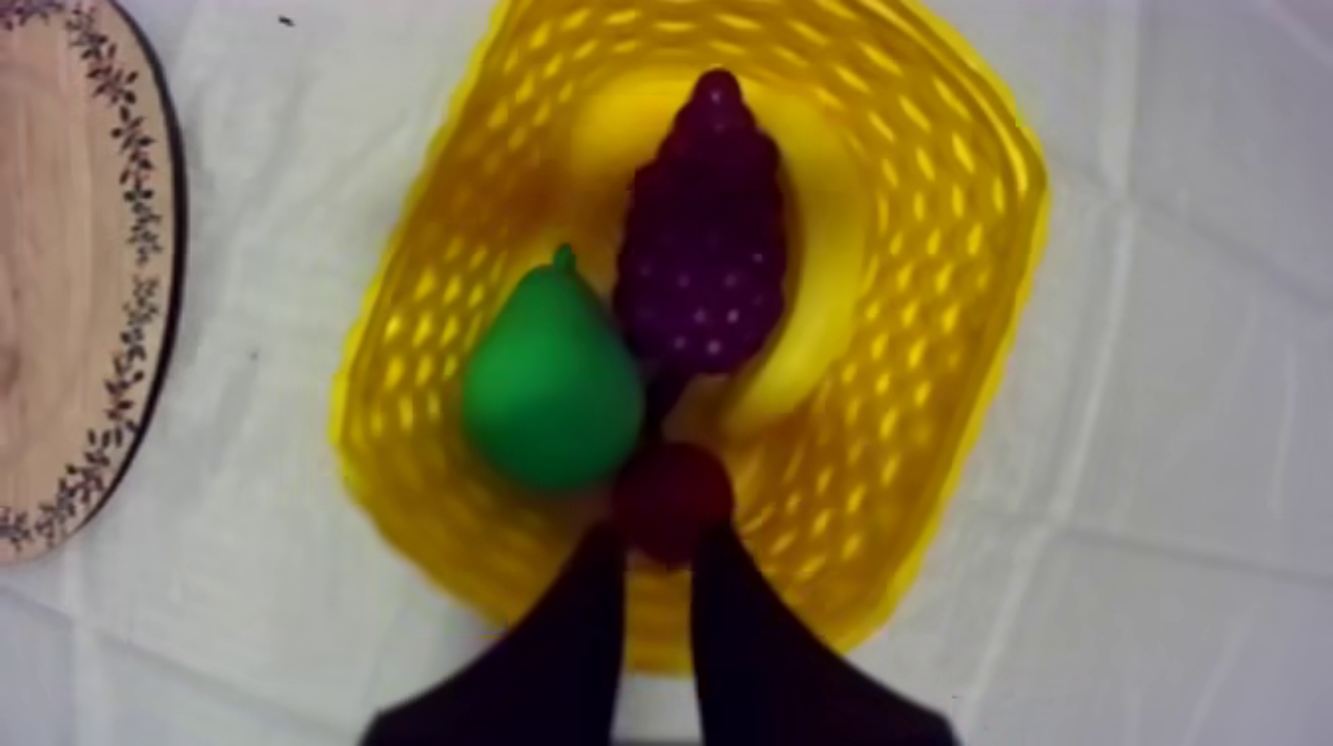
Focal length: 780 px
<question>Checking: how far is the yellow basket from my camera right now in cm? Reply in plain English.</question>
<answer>Roughly 27.6 cm.</answer>
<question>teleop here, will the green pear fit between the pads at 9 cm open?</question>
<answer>yes</answer>
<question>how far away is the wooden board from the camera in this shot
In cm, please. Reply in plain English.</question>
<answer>25.9 cm, roughly.</answer>
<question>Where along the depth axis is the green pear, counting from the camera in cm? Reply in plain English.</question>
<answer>Its depth is about 23.9 cm.</answer>
